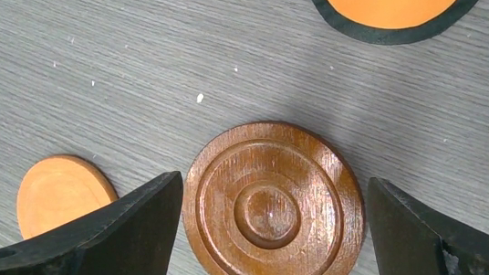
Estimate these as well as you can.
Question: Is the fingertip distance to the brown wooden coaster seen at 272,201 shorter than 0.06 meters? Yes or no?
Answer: no

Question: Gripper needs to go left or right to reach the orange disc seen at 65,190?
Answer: left

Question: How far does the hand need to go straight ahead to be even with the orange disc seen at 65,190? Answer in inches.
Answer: around 2.5 inches

